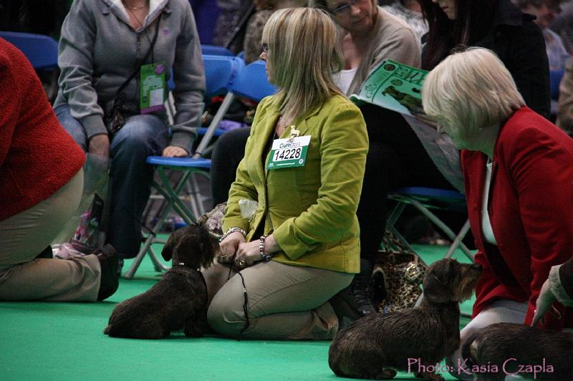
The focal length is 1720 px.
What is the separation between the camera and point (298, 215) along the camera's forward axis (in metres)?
6.99

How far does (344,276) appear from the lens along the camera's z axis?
279 inches

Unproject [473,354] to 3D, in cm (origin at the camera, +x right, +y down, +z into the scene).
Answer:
(54, 48, 499)

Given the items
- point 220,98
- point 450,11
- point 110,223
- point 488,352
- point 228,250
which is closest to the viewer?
point 488,352

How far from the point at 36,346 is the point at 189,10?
207 inches

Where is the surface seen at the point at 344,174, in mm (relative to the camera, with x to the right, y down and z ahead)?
(227, -63, 6679)

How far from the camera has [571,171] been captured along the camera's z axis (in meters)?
5.14

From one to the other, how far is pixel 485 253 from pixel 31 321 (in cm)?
228

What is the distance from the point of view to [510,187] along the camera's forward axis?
535 cm

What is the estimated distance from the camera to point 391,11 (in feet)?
42.5

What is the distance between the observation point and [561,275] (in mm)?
4694

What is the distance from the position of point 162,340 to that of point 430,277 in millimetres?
1592

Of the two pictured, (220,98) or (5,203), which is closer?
(5,203)

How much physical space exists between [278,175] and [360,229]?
127cm

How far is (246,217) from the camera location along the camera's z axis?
7422 millimetres

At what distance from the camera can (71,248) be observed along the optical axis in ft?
31.0

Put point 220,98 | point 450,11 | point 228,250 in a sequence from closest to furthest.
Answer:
point 228,250, point 450,11, point 220,98

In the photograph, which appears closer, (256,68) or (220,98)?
(256,68)

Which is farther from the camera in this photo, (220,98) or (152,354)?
(220,98)

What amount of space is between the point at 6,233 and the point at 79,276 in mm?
635

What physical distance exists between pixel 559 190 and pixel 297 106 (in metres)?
2.11

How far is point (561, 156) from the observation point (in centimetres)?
515

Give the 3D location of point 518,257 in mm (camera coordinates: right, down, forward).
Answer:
(734, 212, 5448)
